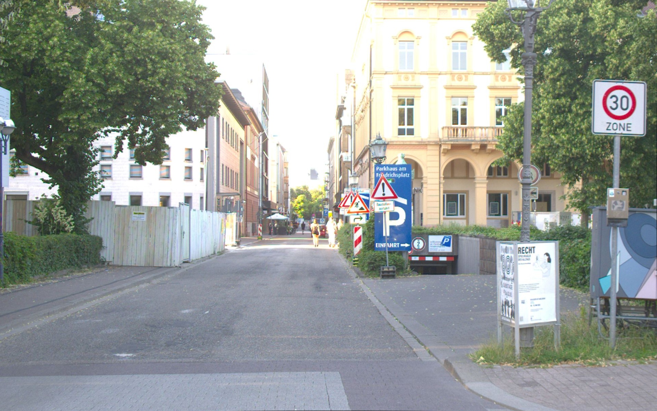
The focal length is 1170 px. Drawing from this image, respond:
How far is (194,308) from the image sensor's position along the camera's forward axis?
22.7 m

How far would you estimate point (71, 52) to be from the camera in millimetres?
32930

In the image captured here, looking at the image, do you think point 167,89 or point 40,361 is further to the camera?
point 167,89

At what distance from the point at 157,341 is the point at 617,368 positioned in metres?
6.72

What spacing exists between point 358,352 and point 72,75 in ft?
67.1

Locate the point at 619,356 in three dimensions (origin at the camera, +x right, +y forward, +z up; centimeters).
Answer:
(309, 1236, -162)

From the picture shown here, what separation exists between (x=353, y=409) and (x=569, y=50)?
38032 mm

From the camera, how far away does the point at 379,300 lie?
25.6 metres

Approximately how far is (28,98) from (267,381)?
95.2ft

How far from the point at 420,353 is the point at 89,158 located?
25.3m

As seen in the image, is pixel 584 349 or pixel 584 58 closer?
pixel 584 349

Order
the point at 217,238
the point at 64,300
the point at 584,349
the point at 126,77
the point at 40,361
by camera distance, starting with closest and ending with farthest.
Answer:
the point at 584,349, the point at 40,361, the point at 64,300, the point at 126,77, the point at 217,238

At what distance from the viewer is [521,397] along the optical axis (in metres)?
10.7

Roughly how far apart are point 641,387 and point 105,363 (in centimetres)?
614

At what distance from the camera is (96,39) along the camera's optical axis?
35.3 meters

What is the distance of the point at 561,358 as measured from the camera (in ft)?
40.8

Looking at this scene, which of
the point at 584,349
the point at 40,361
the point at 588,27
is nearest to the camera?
the point at 584,349

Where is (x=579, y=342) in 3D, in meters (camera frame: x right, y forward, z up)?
(2.83, 13.12, -1.57)

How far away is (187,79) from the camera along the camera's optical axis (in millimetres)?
34163

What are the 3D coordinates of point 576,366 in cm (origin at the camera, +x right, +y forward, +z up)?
(260, 1223, -171)

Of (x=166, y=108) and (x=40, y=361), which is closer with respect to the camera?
(x=40, y=361)

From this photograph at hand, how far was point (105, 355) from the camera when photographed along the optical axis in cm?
1453

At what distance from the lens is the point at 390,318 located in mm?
20607
